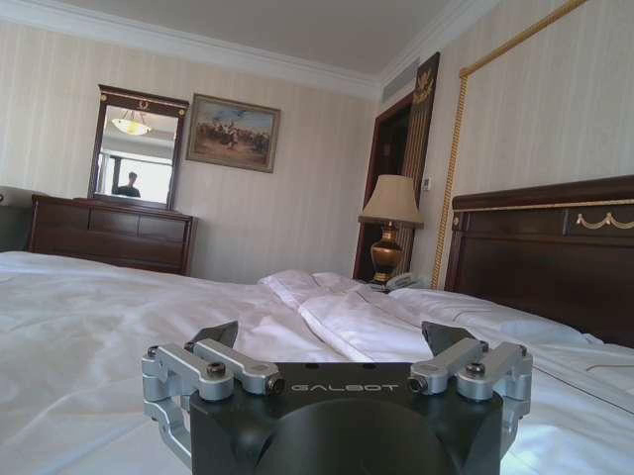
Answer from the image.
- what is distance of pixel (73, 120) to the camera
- around 334.3 cm
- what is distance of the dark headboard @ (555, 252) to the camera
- around 149.0 cm
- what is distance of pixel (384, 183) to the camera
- around 256.7 cm
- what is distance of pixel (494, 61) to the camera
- around 209.9 cm
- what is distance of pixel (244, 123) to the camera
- around 364.3 cm
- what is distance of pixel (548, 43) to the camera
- around 173.0 cm
